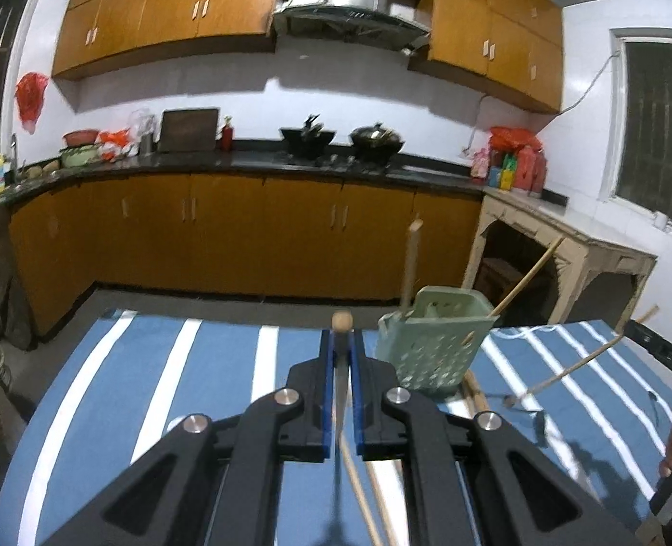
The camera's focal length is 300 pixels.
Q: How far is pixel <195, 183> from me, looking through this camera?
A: About 1273 millimetres from the camera.
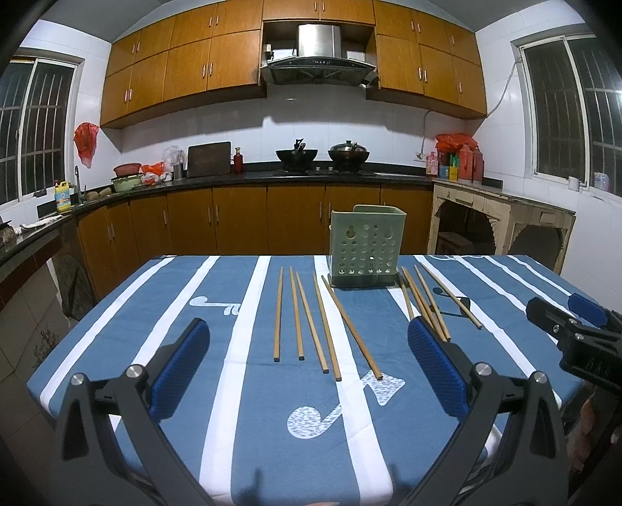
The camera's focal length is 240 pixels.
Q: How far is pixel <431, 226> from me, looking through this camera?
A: About 1555 millimetres from the camera.
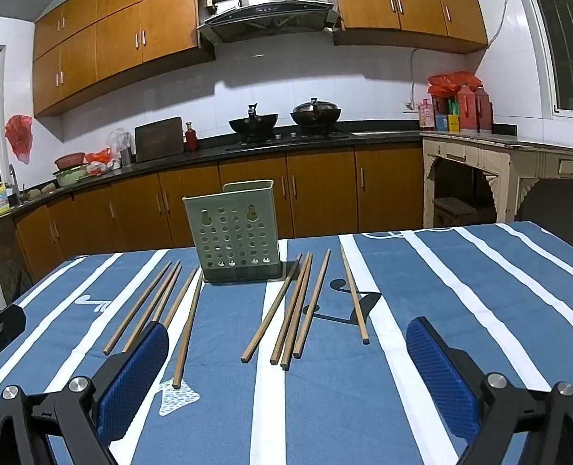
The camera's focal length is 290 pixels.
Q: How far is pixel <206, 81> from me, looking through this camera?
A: About 1876 millimetres from the camera.
